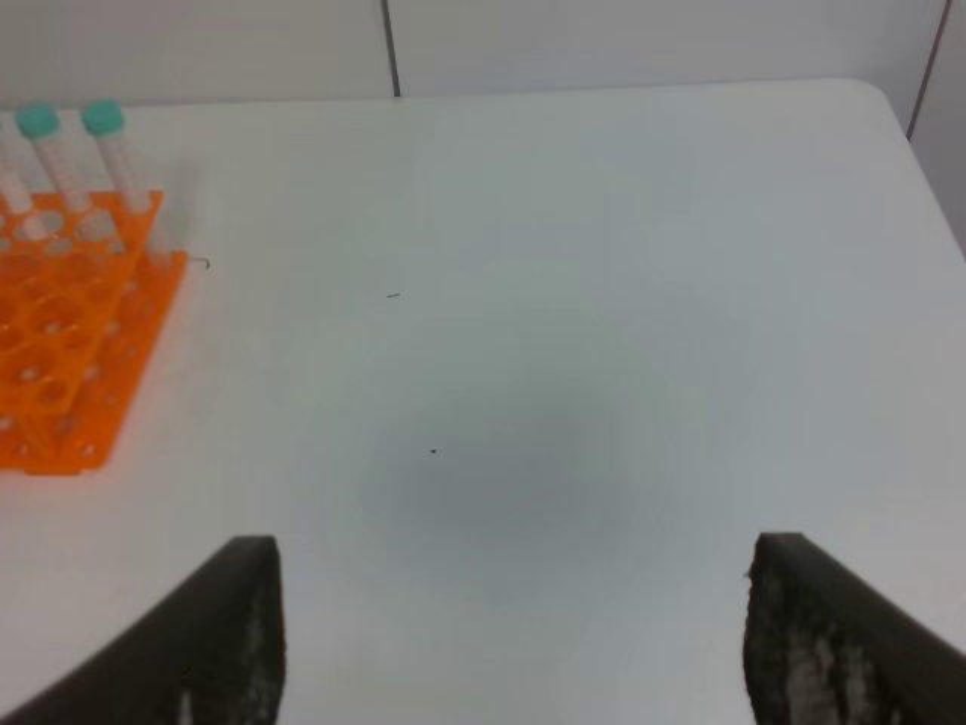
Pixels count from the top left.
In which direction and by how much should the end effector translate sideways to align with the test tube rack seen at (85,302)? Left 18.7 cm.
